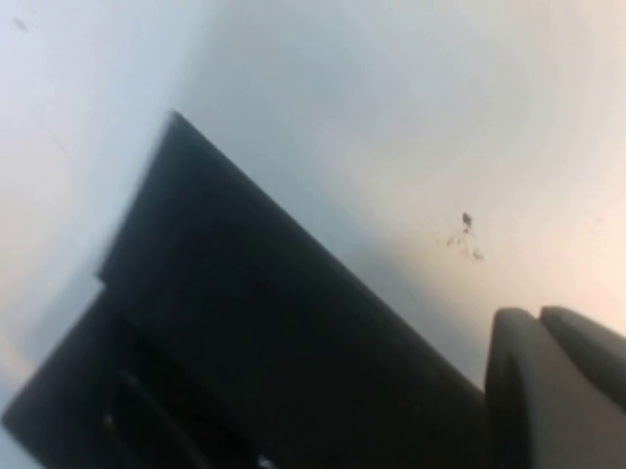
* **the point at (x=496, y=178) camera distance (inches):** 7.8
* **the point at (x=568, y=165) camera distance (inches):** 7.6
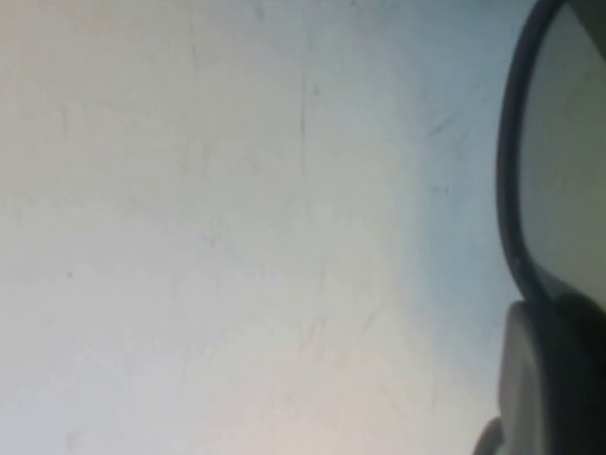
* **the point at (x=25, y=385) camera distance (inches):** 8.0
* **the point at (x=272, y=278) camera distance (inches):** 7.7
